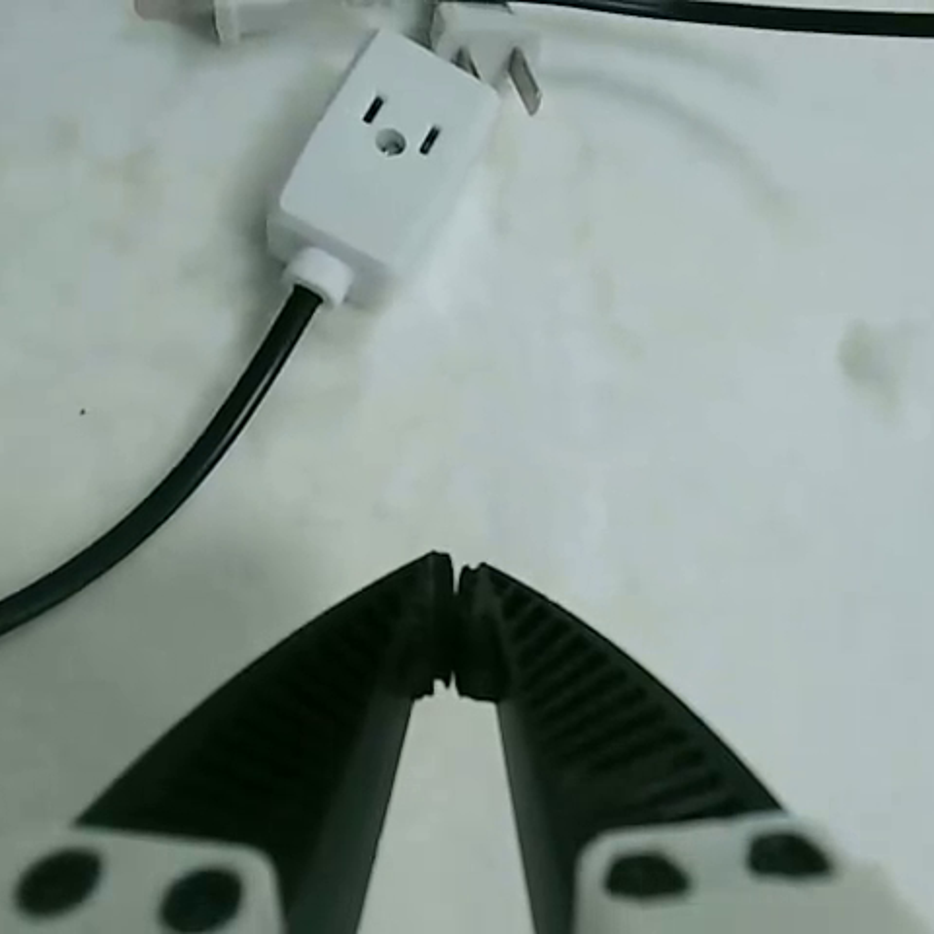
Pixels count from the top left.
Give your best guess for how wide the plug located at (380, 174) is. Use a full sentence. Edge to edge, the plug located at (380, 174) spans 2.7cm.
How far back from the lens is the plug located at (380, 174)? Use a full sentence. The plug located at (380, 174) is at a depth of 16.2cm.
